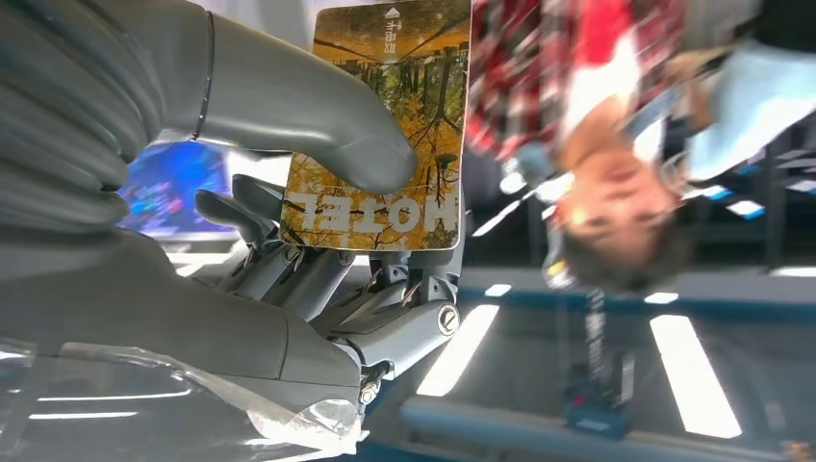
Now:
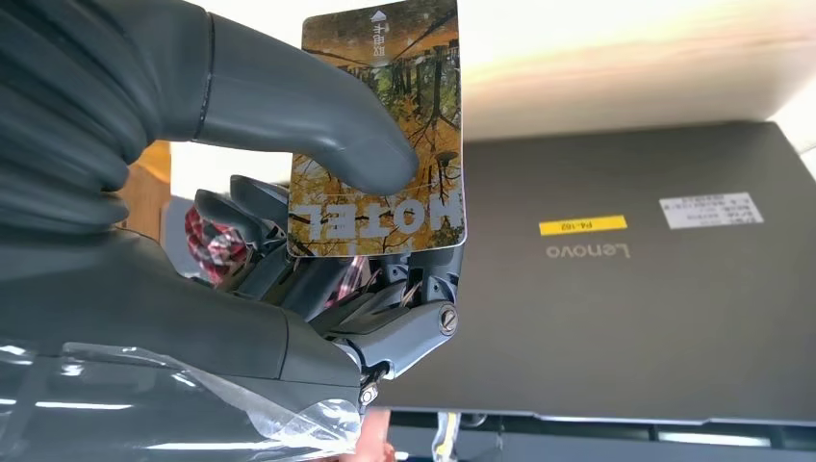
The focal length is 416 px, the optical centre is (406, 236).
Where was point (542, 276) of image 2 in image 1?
out of view
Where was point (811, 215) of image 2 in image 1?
out of view
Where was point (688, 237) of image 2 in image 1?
out of view
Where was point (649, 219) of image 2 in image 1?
out of view
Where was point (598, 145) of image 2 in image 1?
out of view
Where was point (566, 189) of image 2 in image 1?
out of view
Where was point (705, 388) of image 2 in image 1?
out of view
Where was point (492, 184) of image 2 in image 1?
out of view
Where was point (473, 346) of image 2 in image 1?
out of view
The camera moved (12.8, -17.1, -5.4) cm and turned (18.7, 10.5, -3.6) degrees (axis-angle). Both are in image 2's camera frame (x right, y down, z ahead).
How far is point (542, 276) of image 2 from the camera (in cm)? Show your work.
In image 1: out of view, so can't triangulate
Estimated depth ≈ 30.0 cm
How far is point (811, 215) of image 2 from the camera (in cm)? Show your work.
In image 1: out of view, so can't triangulate
Estimated depth ≈ 29.0 cm
